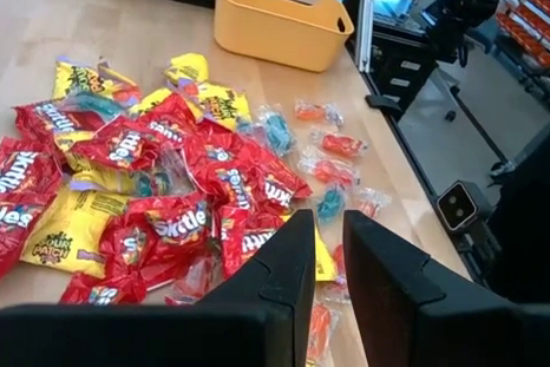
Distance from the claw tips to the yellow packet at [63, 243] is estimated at 10 inches.
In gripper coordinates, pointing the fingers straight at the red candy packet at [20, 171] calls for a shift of 9 inches to the left and 2 inches down.
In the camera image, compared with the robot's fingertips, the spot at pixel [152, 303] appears lower.
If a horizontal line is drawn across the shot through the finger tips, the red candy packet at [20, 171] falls above it.
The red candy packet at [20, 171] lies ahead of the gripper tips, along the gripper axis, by 7 inches.
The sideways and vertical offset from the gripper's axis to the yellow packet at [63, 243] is 7 inches to the left and 4 inches down.
